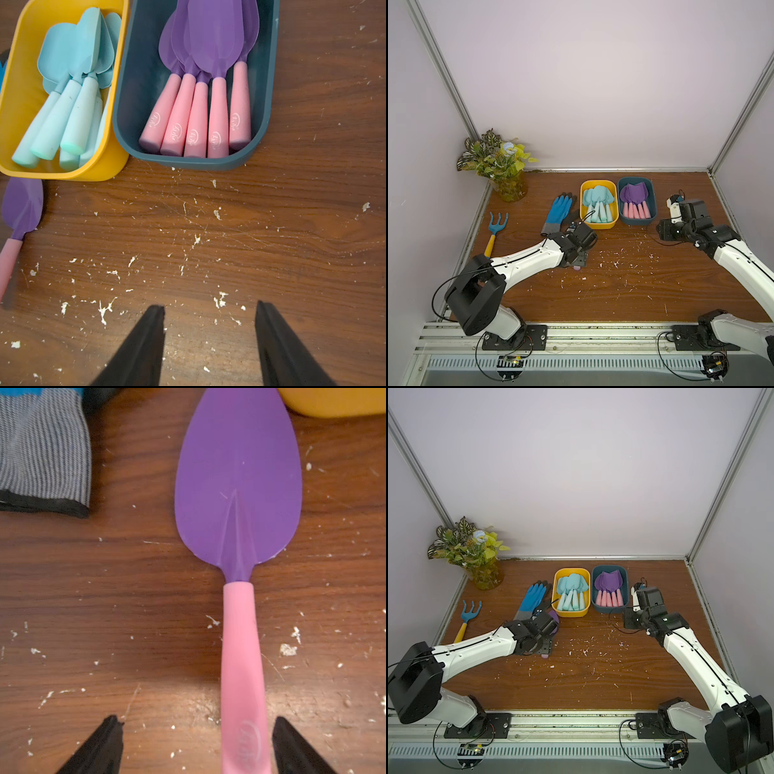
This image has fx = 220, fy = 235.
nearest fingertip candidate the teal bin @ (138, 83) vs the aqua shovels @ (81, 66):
the teal bin
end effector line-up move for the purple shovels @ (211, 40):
right: 0.3 inches, up: 5.0 inches
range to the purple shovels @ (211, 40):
10.5 inches
